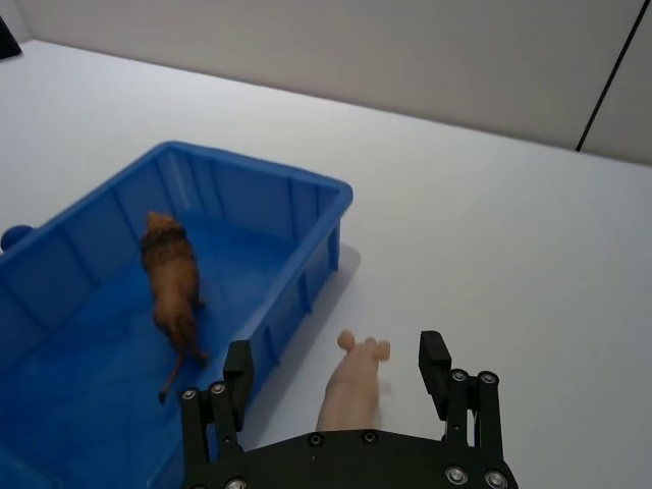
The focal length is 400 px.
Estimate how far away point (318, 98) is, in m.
0.56
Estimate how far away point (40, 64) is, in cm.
67.3
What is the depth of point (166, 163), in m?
0.34
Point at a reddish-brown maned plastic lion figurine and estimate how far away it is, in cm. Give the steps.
Location: (173, 275)
Edge pixels: (162, 214), (184, 359)
Size in pixels = sqrt((184 - 162)^2 + (359 - 214)^2) = 147 px
Real size: about 9.7 cm
Depth = focal length * real size / size in pixels = 400 * 9.7 / 147 = 26.4 cm
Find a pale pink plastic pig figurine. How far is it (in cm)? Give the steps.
Location: (351, 387)
Edge pixels: (329, 379), (378, 391)
Size in pixels = sqrt((378 - 329)^2 + (391 - 379)^2) = 50 px
Real size: about 2.6 cm
Depth = focal length * real size / size in pixels = 400 * 2.6 / 50 = 20.8 cm
